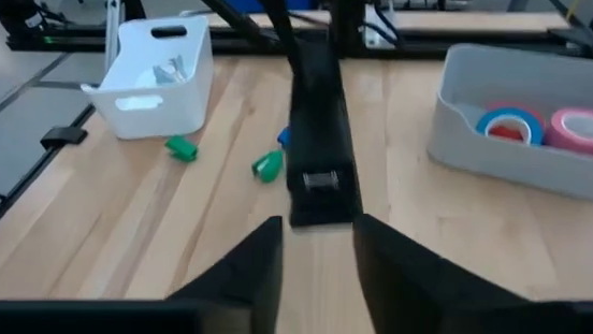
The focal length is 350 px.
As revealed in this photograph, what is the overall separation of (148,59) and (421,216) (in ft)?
1.475

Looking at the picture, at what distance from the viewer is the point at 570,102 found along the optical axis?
413 millimetres

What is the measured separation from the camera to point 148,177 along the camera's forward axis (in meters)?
0.406

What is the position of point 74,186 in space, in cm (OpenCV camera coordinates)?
(-26.3, 2.3, 40.1)

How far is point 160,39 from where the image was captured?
0.536m

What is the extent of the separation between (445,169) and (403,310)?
35.8 centimetres

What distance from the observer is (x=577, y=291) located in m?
0.295

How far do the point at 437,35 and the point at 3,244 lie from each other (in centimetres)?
65.7

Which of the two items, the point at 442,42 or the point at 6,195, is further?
the point at 442,42

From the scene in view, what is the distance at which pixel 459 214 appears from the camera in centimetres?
35.4

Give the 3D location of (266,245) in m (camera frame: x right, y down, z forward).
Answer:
(-0.007, 0.018, 0.081)

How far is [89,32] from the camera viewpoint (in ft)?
2.153

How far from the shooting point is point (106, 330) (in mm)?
35

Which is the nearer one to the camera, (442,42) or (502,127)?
(502,127)

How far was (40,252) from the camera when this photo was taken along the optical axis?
0.339 metres

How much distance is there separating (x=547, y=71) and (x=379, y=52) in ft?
0.764

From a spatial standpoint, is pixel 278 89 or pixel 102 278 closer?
pixel 102 278

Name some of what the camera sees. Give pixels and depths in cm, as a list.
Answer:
- rolls [565, 135]: 35.3 cm
